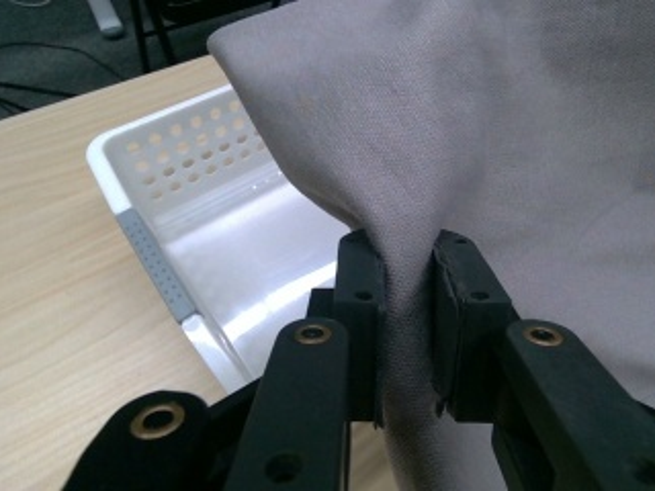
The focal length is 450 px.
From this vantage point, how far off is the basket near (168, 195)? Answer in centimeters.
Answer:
34.7cm
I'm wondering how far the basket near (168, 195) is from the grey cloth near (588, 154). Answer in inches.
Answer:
11.4in
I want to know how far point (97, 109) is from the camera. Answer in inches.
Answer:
17.0in
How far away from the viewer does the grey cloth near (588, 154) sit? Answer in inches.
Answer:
5.7in
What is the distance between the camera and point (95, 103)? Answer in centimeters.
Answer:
43.6cm
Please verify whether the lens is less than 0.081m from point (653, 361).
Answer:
nope
